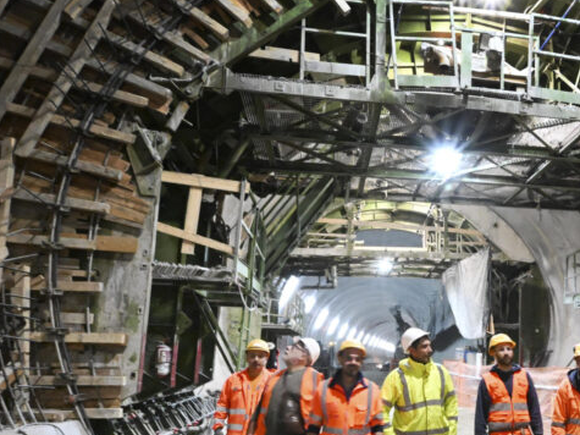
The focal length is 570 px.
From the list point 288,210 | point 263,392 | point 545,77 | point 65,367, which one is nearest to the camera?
point 263,392

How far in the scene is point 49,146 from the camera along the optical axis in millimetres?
7240

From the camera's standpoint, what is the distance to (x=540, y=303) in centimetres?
1661

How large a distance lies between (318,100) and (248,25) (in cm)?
219

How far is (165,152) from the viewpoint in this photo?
24.9ft

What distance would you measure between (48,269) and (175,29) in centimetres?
319

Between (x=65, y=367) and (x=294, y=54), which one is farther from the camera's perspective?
(x=294, y=54)

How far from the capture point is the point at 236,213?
8.55 metres

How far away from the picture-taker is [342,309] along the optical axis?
1213 inches

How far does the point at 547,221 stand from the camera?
14.2m

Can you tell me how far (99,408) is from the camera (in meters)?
6.49

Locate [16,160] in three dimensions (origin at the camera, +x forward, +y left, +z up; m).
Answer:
(7.07, 2.66, 0.50)

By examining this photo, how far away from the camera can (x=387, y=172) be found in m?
11.5

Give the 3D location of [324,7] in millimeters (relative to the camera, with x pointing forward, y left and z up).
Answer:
(9449, -690, 3167)

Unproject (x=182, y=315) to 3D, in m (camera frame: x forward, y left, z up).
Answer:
(9.09, 1.45, -1.53)

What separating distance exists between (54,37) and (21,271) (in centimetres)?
257

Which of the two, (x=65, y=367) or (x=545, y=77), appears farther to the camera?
(x=545, y=77)

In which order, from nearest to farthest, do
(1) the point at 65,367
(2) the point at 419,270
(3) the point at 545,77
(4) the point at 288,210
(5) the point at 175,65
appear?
(1) the point at 65,367 → (5) the point at 175,65 → (3) the point at 545,77 → (4) the point at 288,210 → (2) the point at 419,270

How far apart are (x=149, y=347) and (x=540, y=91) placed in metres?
6.89

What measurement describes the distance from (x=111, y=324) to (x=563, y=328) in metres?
11.9

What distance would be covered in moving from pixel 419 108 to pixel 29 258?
616 centimetres

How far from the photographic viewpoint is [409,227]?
1908 centimetres

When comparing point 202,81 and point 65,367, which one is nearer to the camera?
point 65,367
